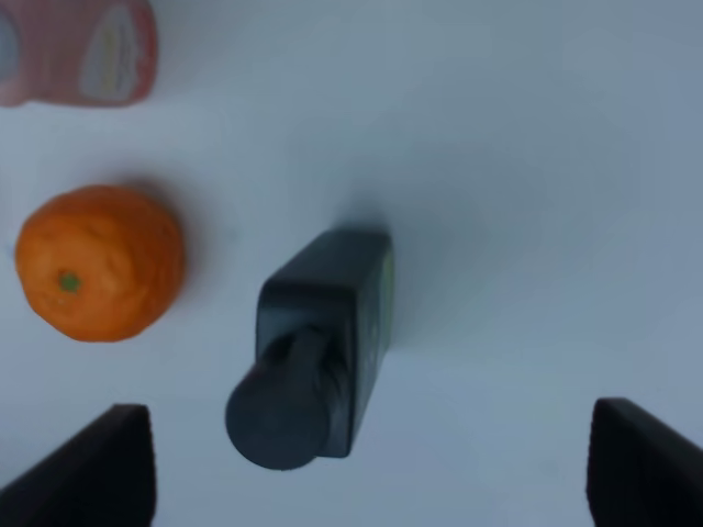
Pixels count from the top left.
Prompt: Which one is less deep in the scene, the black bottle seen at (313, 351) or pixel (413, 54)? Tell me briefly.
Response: The black bottle seen at (313, 351) is nearer.

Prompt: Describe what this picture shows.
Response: A wrist or gripper camera looks down at a pale surface holding a citrus fruit, a dark bottle-like container with a round top, and part of a reddish container at the upper left, with dark gripper fingers at the bottom corners.

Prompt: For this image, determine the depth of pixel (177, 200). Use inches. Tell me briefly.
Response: The camera is 12.8 inches from pixel (177, 200).

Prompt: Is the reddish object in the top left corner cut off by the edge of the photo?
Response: Yes, it's partly out of view.

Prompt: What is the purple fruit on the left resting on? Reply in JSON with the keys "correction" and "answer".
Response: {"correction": "The fruit on the left is orange, not purple.", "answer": "It is resting on a pale, plain surface."}

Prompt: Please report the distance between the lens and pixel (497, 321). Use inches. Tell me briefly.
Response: Looks like 12.3 inches.

